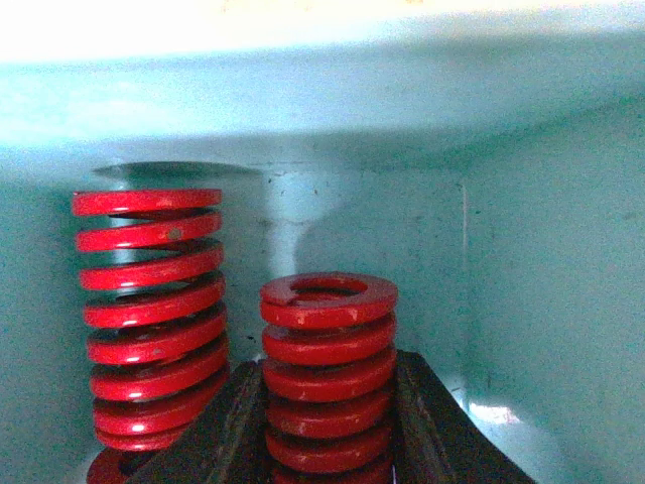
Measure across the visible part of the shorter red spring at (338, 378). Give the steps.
Physical size ~ 2.6 cm
Opposite edges: (264, 378), (392, 378)
Size in the image = 392 - 264 = 128 px
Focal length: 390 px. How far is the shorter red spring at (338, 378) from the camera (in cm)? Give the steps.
Depth = focal length * physical size / size in the image = 390 * 2.6 / 128 = 7.9 cm
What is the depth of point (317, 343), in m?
0.075
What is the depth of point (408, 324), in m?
0.105
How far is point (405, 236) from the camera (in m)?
0.102
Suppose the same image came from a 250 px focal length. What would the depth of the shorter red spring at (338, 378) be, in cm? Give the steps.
Depth = focal length * physical size / size in the image = 250 * 2.6 / 128 = 5.1 cm
